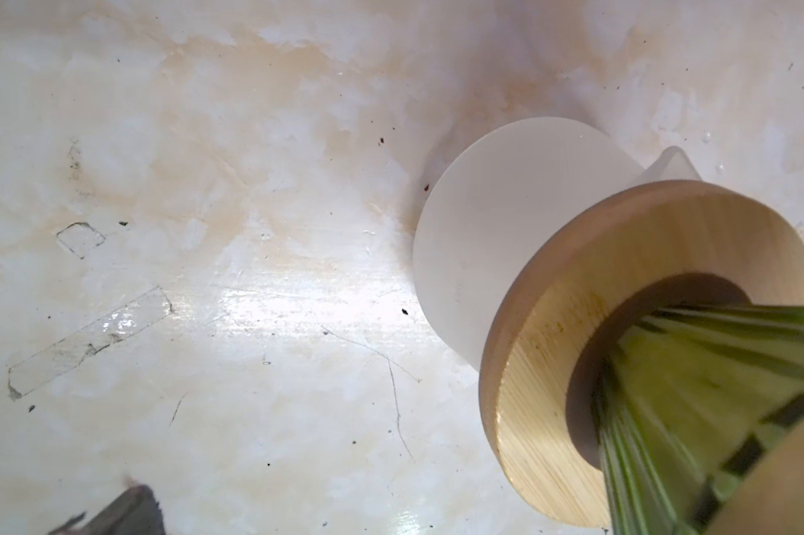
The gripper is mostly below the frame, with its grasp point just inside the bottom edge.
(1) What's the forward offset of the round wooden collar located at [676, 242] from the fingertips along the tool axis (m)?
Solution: 0.049
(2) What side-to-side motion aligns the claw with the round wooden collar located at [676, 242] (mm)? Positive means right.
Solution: 69
